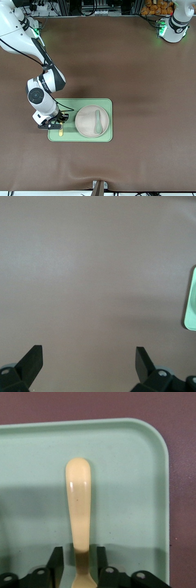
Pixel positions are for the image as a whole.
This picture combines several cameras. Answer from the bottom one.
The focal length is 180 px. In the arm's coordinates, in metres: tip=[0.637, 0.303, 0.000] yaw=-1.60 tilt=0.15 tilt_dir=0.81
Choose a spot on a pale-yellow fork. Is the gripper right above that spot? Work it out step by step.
Pale-yellow fork: at (79, 515)
Spot straight below the gripper: (79, 557)
Error right in the image ≈ 0.003 m
Error up in the image ≈ 0.041 m
Image right, in the arm's axes = (cos(yaw), sin(yaw)) = (cos(-1.60), sin(-1.60)) = (-0.029, -1.000)
Image up, in the arm's axes = (-sin(yaw), cos(yaw)) = (1.000, -0.029)
Move = error right × image right + error up × image up = 0.003 × (-0.029, -1.000) + 0.041 × (1.000, -0.029) = (0.041, -0.004) m
Target = tip + move = (0.637, 0.303) + (0.041, -0.004) = (0.678, 0.299) m
Distance to move = √(0.041² + (-0.004)²) = 0.041 m
Lined up (within 0.02 m)? 0.041 ≥ 0.02, so no
